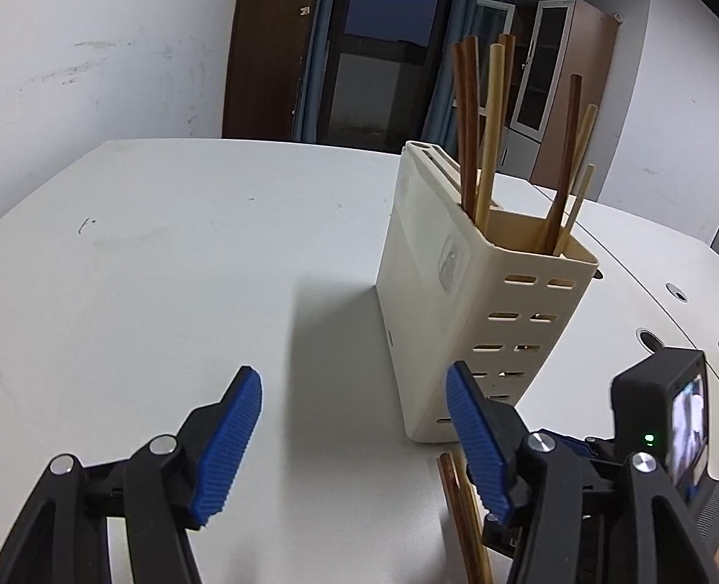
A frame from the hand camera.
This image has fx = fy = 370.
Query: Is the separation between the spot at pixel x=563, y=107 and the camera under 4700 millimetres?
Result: Yes.
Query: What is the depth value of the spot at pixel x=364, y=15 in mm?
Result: 2597 millimetres.
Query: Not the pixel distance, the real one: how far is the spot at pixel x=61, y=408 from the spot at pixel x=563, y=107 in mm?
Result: 2628 millimetres.
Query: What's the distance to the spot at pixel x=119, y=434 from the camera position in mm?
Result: 219 millimetres.
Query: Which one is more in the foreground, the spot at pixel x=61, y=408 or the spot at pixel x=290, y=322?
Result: The spot at pixel x=61, y=408.
